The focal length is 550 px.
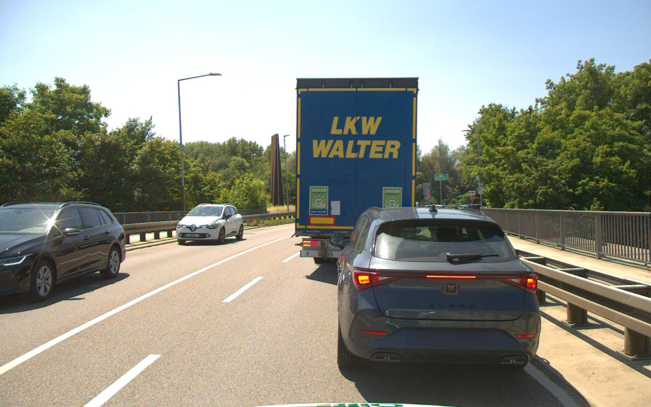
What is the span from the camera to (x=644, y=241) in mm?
9998

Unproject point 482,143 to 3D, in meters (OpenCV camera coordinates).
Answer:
(15.44, -5.44, 55.58)

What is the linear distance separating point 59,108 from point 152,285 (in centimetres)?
2844

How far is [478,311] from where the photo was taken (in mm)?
4116

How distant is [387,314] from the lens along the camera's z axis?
4189mm

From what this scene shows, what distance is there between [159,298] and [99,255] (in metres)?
2.31

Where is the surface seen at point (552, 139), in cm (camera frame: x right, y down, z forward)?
(1942, -505, 4806)

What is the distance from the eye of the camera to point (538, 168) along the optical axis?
4226cm

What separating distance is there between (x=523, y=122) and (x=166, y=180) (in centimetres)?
3345

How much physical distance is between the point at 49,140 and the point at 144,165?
5.30 metres

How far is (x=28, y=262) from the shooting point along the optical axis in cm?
817

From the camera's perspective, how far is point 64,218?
9.94 m

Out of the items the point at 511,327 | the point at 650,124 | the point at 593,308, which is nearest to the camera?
the point at 511,327

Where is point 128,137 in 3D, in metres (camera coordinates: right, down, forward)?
(-11.40, -3.36, 30.81)

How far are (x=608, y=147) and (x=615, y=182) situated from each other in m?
7.44

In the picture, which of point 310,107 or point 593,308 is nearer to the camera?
point 593,308

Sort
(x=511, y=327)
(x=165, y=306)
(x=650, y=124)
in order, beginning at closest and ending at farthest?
1. (x=511, y=327)
2. (x=165, y=306)
3. (x=650, y=124)

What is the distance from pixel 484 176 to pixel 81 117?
33.3 metres

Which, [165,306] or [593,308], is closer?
[593,308]

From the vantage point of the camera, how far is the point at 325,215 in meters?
11.6

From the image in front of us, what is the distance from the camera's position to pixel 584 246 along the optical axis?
42.3 feet

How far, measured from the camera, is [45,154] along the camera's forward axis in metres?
27.9

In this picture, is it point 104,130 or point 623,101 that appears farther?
point 623,101
